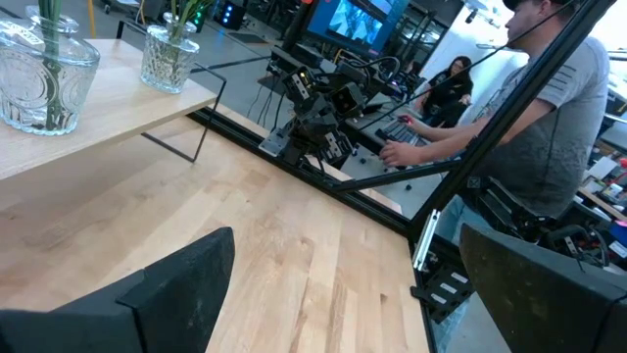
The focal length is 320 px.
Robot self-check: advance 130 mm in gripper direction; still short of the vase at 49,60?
yes

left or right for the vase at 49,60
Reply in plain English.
To bring the tool in line with the vase at 49,60, nudge it left.

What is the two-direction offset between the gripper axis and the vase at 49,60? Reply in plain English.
The sideways and vertical offset from the gripper's axis to the vase at 49,60 is 223 mm left and 60 mm up.

